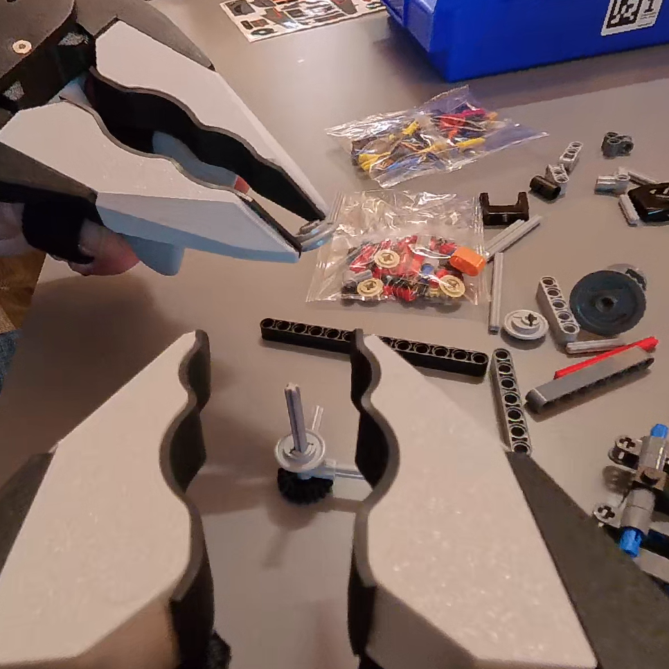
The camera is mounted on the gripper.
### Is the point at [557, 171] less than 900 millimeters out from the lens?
Yep.

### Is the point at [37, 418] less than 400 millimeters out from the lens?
Yep.

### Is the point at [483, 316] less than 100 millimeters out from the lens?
Nope.

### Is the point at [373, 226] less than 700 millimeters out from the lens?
Yep.

